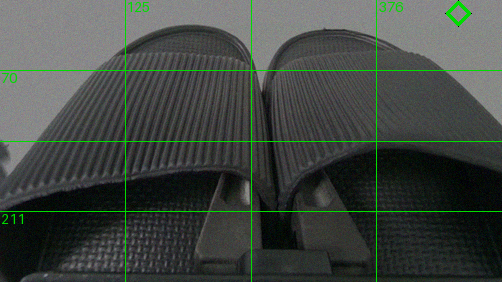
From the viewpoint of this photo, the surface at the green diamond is 333 mm away.
